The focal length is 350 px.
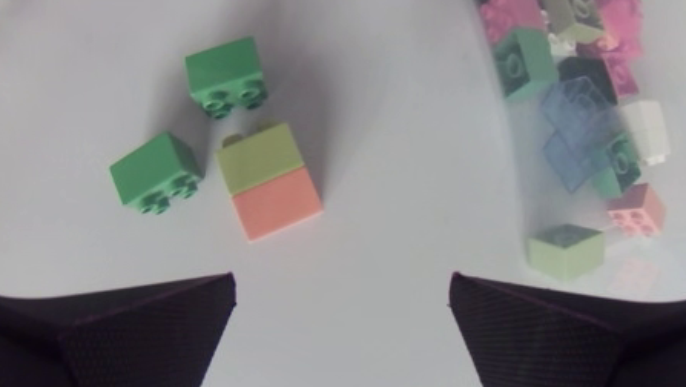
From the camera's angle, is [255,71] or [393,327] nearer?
[255,71]

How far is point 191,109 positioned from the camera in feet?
0.524

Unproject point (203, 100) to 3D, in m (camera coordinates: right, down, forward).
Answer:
(-0.059, -0.039, 0.136)

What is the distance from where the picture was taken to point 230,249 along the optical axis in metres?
0.157

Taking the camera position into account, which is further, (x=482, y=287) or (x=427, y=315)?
(x=427, y=315)

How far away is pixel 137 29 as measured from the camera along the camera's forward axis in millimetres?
158

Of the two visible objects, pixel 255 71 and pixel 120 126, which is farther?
pixel 120 126

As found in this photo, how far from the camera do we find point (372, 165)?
0.553 feet

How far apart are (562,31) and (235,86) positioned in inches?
6.90

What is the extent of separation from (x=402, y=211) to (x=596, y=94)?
0.141 meters

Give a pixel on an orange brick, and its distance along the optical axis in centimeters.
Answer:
[278,205], 13.0 centimeters

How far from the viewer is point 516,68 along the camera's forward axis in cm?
15.8

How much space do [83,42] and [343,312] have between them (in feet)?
0.710

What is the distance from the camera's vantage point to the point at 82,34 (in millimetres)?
154

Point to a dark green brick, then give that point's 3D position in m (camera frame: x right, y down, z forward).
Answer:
(223, 76), at (-0.049, -0.048, 0.131)

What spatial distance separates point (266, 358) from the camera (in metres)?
0.155

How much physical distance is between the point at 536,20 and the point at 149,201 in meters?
0.206

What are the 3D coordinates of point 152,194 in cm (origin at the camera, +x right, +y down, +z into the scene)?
(-7.7, 0.0, 12.7)

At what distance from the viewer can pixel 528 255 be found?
0.171 metres
